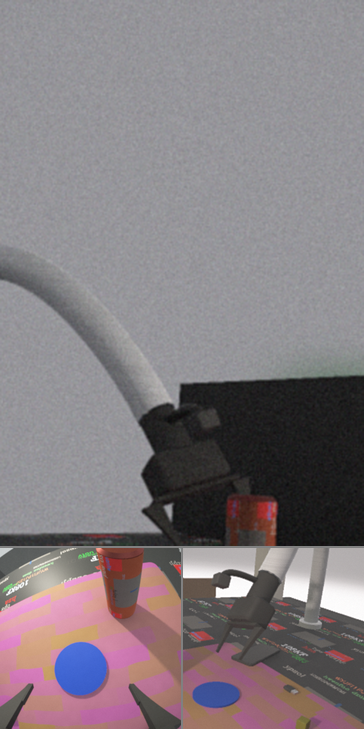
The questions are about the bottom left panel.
**Question:** Test item: indicate whether the can is located left or right of the gripper.
**Answer:** Right

**Question:** need the TCP aimed at the can, camera frame up or down?
**Answer:** Up

